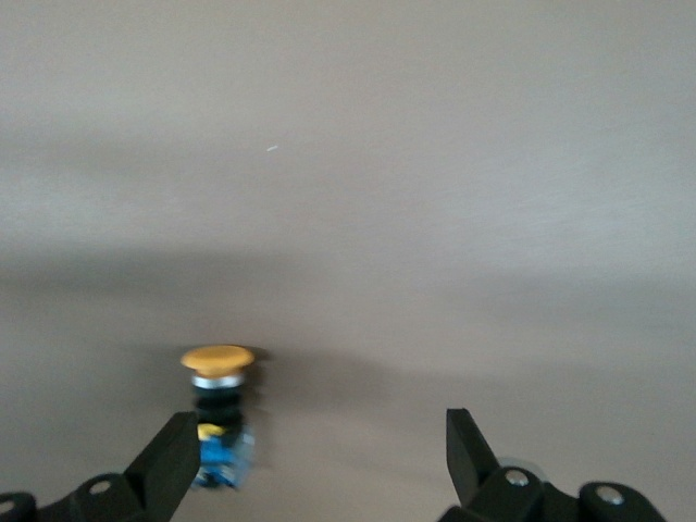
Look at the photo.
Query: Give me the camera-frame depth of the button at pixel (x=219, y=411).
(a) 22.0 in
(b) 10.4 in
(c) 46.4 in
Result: (b)
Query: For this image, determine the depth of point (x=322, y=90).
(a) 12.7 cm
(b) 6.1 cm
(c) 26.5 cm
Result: (c)
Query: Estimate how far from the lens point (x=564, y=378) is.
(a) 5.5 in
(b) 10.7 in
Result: (b)
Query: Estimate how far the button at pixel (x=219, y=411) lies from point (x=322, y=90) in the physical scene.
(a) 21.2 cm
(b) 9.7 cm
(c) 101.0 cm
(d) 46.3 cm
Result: (a)
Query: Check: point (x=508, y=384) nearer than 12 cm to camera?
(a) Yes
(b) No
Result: (b)
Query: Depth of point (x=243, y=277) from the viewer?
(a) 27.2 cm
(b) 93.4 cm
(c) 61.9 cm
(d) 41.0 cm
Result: (a)
